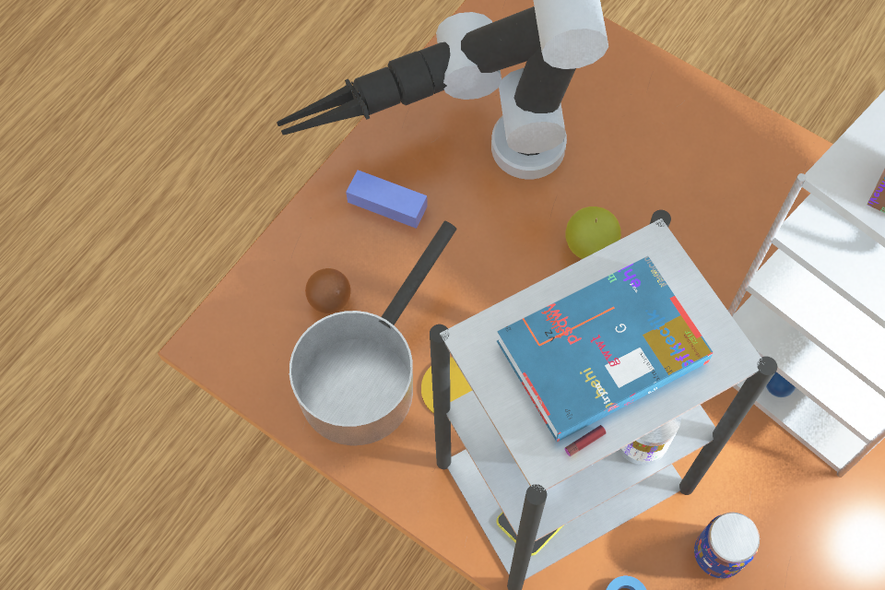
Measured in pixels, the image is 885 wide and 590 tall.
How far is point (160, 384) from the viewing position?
2.475 meters

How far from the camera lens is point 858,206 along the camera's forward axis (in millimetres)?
1229

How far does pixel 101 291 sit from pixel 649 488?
1392 millimetres

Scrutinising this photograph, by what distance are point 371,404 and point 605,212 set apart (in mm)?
443

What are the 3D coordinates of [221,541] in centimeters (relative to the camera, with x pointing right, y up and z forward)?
(-43.3, -48.3, 234.0)

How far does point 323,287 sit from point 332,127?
107.5cm

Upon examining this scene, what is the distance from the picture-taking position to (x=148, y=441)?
2426 mm

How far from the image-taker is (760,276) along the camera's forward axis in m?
1.488

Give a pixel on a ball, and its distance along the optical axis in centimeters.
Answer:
[327, 290], 172.2 centimeters

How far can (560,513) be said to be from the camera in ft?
4.610

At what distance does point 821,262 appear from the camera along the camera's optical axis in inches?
53.12

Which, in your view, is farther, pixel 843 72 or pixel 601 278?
pixel 843 72

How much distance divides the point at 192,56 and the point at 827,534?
1852 mm

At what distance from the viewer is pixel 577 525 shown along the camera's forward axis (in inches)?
64.39

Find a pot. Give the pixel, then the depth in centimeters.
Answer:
[360, 365], 173.7 centimeters

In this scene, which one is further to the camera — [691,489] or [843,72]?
[843,72]

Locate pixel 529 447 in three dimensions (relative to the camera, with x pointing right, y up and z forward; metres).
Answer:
(0.087, -0.153, 1.195)

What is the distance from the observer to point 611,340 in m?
1.212

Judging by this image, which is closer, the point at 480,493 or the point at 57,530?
the point at 480,493
